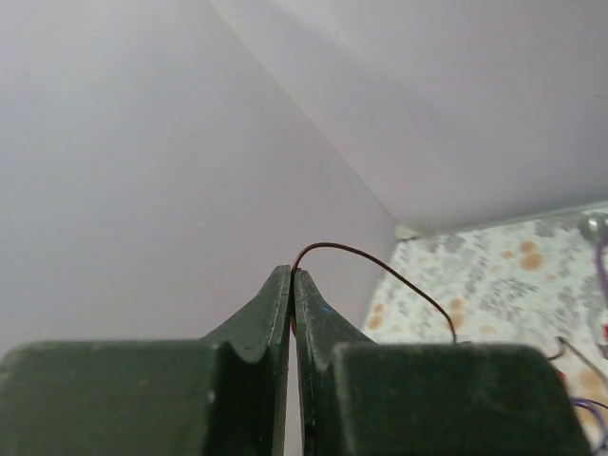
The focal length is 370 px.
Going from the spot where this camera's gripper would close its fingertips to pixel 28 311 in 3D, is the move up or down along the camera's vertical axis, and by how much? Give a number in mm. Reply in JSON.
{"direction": "down", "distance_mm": 93}

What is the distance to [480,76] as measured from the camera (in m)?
0.646

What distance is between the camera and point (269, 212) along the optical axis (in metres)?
0.797

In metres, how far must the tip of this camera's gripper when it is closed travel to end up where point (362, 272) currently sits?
0.823

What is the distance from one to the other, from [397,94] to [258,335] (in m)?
0.764

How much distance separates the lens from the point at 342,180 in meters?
0.959

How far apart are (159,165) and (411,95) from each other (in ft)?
1.653

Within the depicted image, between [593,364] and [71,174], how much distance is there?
2.677ft

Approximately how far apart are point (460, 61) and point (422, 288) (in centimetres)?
47.4

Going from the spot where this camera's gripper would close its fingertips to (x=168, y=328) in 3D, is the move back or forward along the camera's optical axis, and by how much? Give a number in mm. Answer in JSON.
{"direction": "forward", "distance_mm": 476}

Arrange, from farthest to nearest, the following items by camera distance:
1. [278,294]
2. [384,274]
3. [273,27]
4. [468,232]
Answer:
[384,274]
[468,232]
[273,27]
[278,294]

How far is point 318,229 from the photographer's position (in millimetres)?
879

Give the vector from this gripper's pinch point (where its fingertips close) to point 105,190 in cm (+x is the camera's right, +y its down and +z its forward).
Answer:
(-30.8, -8.4, 45.1)

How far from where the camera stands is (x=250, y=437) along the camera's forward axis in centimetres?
4.9

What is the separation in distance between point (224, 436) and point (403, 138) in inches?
33.82

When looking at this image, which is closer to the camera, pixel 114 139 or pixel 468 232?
pixel 114 139

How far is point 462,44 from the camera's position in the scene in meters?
0.621

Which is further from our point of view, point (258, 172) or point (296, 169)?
point (296, 169)

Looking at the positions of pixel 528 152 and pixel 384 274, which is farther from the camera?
pixel 384 274

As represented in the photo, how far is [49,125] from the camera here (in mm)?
565

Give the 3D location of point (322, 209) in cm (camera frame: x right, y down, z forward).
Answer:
(6.3, -5.3, 90.0)

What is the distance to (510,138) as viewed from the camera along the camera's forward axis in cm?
70.1

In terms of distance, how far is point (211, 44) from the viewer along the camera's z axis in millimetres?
772

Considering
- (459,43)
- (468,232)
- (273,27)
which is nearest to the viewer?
(459,43)

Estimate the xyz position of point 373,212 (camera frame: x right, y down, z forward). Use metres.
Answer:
(0.211, -0.052, 1.017)

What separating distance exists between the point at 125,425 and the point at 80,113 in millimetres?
688

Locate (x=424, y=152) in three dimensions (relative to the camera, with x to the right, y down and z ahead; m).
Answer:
(0.284, -0.176, 0.828)
